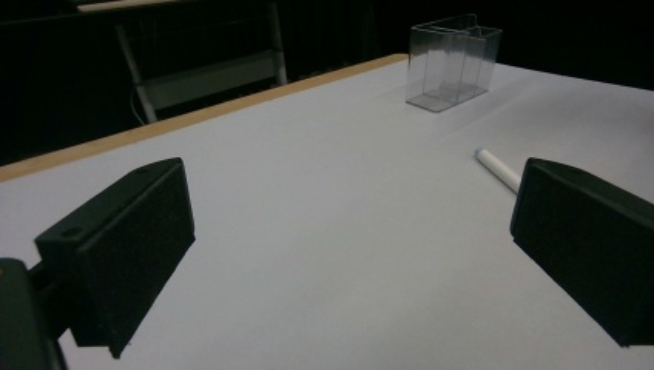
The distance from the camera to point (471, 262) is 23.7 centimetres.
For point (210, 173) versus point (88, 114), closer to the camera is point (210, 173).
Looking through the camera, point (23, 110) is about 151.2 centimetres away.
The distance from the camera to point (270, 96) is 58.1 centimetres.
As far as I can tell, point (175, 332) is 20.6 centimetres from the camera.
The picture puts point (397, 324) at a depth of 20.1 centimetres.
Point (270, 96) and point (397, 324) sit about 46.9 centimetres from each other.
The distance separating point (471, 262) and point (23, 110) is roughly 199.2 centimetres.
